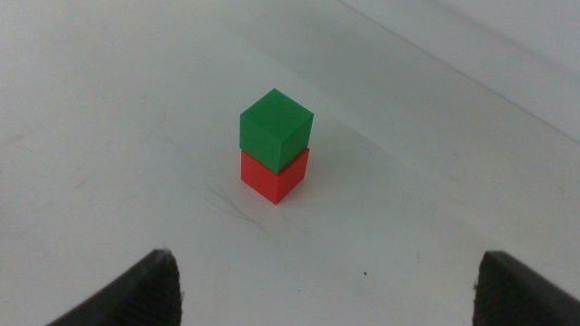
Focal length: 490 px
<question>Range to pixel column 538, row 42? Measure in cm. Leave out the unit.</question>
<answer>59.8</answer>
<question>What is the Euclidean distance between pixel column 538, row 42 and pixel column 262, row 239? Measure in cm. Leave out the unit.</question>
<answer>41.4</answer>
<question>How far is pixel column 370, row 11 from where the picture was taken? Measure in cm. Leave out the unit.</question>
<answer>74.9</answer>
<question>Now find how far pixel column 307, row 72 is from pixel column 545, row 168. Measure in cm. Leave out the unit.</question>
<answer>32.8</answer>
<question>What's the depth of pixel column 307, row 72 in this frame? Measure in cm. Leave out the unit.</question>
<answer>66.7</answer>
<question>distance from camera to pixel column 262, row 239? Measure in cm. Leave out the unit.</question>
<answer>50.9</answer>
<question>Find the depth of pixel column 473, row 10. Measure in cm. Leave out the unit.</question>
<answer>63.0</answer>
